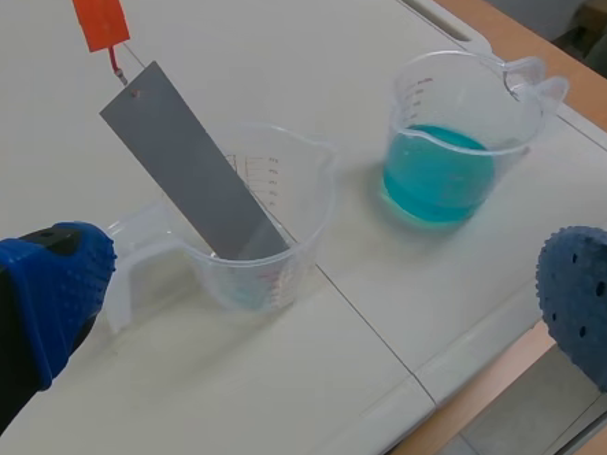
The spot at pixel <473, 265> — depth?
37.3 centimeters.
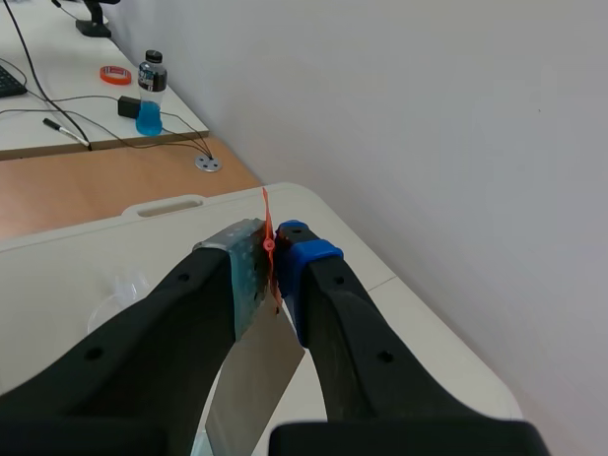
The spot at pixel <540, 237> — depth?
59.8 centimeters.
